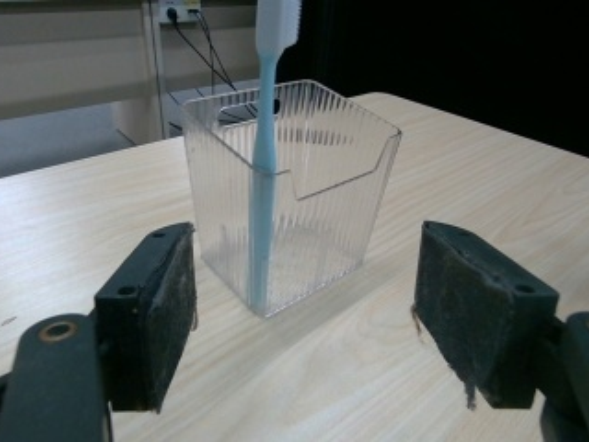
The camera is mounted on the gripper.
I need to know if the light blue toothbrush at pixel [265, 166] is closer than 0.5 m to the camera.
Yes
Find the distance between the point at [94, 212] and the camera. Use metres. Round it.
0.33 m
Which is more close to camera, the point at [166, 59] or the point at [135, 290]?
The point at [135, 290]
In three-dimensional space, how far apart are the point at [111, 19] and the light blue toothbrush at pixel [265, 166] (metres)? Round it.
1.21 m
